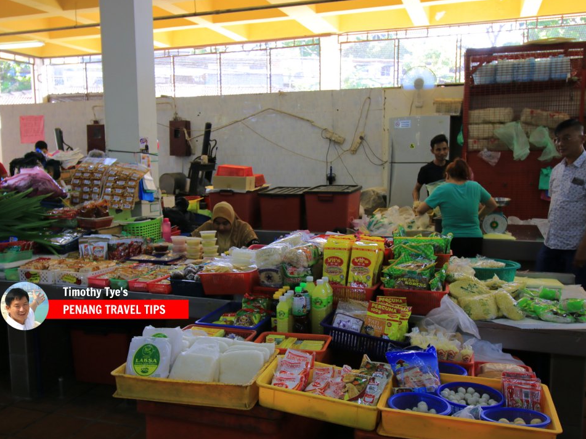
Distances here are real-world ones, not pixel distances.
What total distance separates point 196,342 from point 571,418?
1.96 m

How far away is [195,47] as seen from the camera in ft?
54.1

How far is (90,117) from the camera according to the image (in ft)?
39.3

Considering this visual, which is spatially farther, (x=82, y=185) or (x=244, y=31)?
(x=244, y=31)

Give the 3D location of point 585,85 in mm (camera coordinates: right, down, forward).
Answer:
(3728, -1707, 7049)

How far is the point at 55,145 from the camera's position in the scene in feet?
41.1

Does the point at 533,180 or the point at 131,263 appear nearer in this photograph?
the point at 131,263

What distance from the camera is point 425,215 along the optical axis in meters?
5.97

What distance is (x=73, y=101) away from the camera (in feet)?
39.6

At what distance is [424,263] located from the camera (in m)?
3.08

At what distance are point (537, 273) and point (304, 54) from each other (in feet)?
39.4

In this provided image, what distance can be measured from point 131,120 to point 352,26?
10.2 meters

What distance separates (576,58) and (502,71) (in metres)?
0.92

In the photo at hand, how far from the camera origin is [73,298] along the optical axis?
3.72 metres

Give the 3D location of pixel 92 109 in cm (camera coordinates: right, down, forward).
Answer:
(-452, -248, 1189)

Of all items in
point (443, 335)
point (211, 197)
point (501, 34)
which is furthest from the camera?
point (501, 34)

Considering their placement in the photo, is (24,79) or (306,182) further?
(24,79)

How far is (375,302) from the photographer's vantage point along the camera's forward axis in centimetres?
292

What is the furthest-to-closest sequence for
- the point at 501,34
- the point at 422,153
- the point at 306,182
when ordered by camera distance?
the point at 501,34
the point at 306,182
the point at 422,153

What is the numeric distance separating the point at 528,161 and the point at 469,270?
477cm

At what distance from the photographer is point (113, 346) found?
410 centimetres

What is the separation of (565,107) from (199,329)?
251 inches

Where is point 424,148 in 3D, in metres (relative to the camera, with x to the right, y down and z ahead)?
(2.04, -1.11, 8.46)
